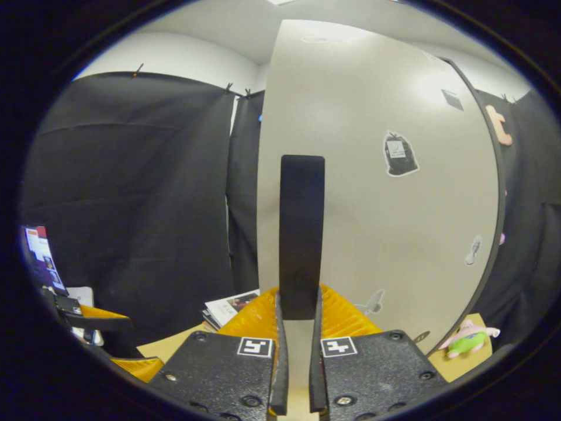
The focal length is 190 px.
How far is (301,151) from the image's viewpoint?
5.93 inches

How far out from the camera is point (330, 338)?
5.9cm

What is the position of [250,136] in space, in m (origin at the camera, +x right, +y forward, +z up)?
(-0.162, 0.903, 0.435)

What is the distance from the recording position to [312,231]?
11.0 centimetres

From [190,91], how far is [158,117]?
25.4 cm

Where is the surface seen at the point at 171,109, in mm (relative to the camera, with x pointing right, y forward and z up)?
(-631, 784, 648)

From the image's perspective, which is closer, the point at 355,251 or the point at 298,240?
the point at 298,240

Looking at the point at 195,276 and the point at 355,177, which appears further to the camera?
the point at 195,276

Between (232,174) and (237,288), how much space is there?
2.854 feet

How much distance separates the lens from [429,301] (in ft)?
0.377

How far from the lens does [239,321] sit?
8.2 cm

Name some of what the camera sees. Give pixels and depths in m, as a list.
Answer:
- handle (301,233): 0.111 m
- door (389,233): 0.134 m

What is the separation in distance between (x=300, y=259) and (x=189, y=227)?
847mm

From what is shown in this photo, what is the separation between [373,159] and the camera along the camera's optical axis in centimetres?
13.5

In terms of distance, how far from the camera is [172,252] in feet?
2.546

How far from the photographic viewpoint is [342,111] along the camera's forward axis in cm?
13.8

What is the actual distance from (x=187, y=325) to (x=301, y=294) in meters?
1.125

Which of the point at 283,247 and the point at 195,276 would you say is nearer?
the point at 283,247
